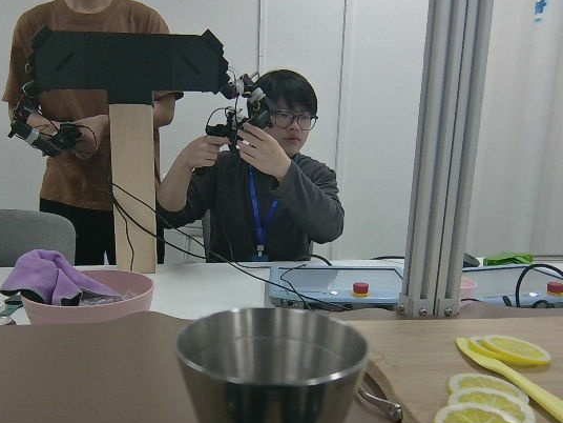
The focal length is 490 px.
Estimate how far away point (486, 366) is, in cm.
42.8
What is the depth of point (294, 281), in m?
1.027
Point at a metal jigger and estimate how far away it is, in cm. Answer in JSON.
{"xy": [279, 361], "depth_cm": 17.5}
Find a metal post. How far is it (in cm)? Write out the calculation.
Location: (459, 21)
Edge pixels: (416, 154), (474, 160)
Span in pixels = sqrt((474 - 416)^2 + (160 - 154)^2) = 58 px
Real span: about 6.5 cm
Distance = focal length * real span / span in pixels = 490 * 6.5 / 58 = 54.9 cm
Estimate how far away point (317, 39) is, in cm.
237.4
